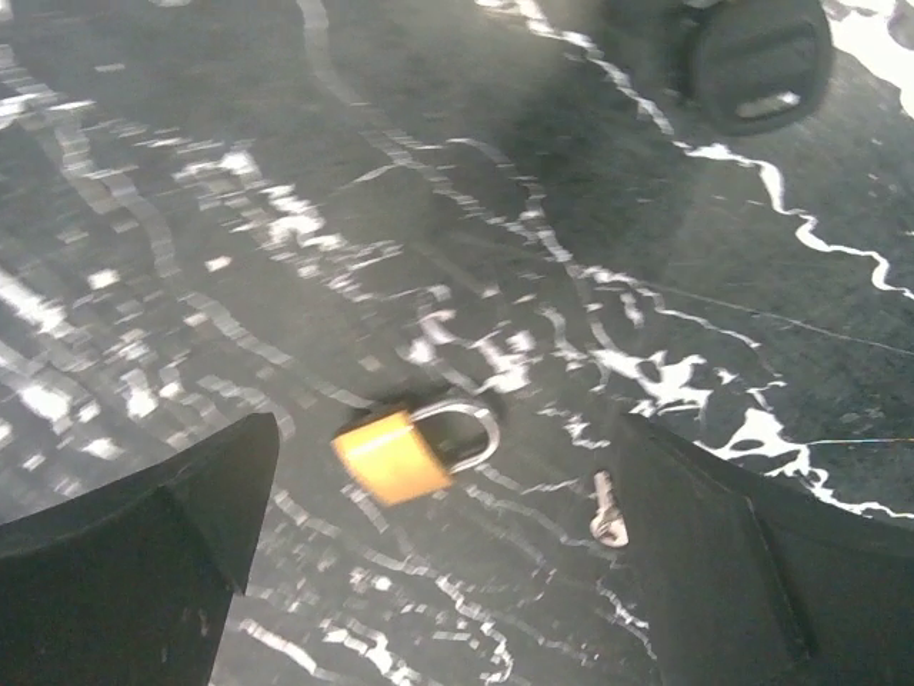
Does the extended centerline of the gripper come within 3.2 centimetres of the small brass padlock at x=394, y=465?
No.
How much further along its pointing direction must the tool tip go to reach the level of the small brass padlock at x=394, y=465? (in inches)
The small brass padlock at x=394, y=465 lies ahead of the gripper tips, along the gripper axis, by 1.1 inches.
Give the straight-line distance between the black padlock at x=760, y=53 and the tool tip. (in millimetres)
The gap between the jaw tips and the black padlock at x=760, y=53 is about 109 millimetres.
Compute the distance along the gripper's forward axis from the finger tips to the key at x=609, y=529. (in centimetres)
The approach-axis offset between the TCP and the key at x=609, y=529 is 1.5 centimetres.
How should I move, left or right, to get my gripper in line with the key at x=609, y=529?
From the hand's current position, the key at x=609, y=529 is to the right.
